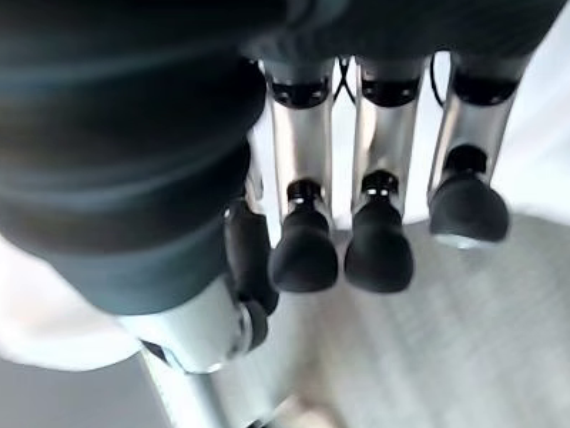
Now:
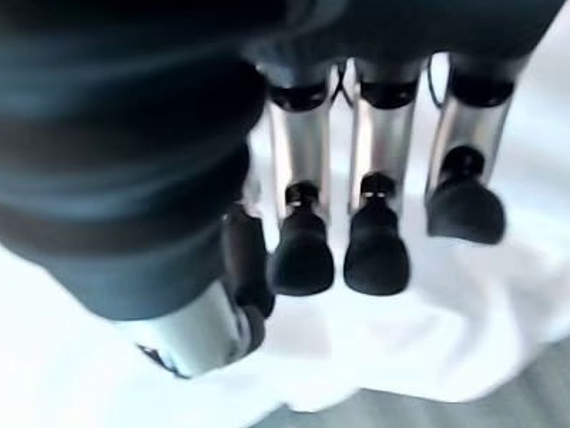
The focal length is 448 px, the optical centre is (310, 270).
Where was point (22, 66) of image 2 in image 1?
on the gripper
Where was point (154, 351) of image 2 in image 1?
on the gripper
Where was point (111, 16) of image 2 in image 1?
on the gripper
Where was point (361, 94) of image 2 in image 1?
on the gripper
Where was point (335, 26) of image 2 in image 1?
on the gripper
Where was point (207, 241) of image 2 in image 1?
on the gripper
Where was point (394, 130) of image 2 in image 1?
moved
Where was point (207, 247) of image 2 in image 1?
on the gripper
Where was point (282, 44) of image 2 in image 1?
on the gripper
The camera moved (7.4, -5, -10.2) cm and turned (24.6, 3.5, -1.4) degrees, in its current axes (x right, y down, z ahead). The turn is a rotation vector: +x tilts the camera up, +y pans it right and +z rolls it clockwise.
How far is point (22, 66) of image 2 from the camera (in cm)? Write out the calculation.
Match in image 1: it moves with the camera, so can't triangulate
Depth by eye ~ 4.5 cm
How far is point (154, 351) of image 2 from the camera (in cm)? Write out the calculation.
Match in image 1: it moves with the camera, so can't triangulate
Depth by eye ~ 8.8 cm
